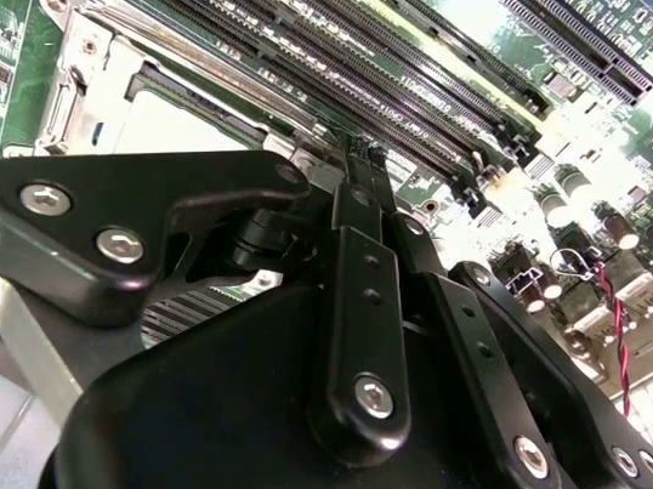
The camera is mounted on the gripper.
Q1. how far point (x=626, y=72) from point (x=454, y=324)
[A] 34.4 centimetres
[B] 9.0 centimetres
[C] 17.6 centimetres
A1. [B]

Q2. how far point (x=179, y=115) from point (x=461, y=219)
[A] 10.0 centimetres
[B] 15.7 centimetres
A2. [A]

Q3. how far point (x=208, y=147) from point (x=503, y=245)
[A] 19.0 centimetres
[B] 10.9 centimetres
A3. [B]

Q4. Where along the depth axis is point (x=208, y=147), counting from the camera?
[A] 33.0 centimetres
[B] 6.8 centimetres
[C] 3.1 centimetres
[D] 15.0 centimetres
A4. [D]

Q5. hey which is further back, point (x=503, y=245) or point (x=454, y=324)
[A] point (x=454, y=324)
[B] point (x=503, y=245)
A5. [B]

